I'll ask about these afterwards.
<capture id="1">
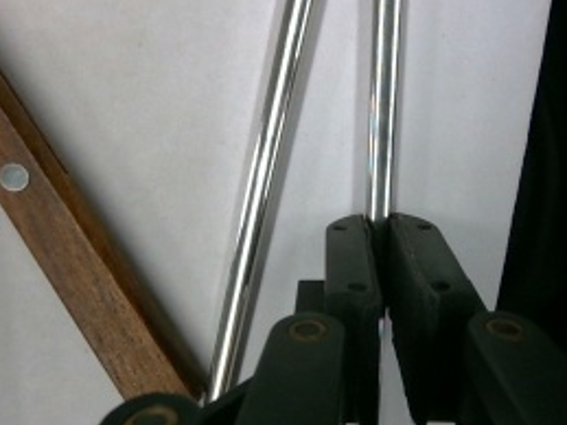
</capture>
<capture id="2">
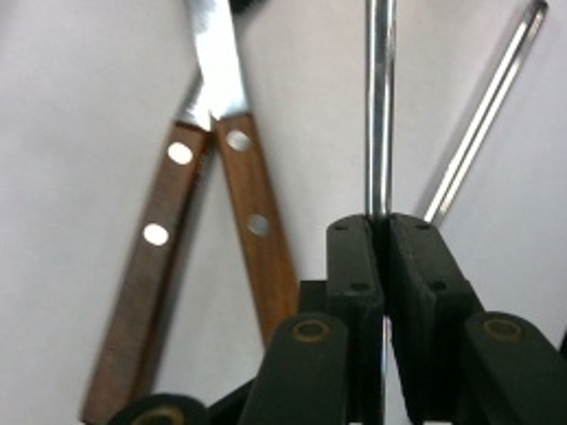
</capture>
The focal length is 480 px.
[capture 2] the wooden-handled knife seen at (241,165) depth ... 154 mm.
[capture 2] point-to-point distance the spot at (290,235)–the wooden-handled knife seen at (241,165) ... 28 mm.
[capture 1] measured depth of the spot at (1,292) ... 119 mm.
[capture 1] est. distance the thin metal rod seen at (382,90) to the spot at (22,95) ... 81 mm.
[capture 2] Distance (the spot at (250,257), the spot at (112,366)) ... 54 mm.
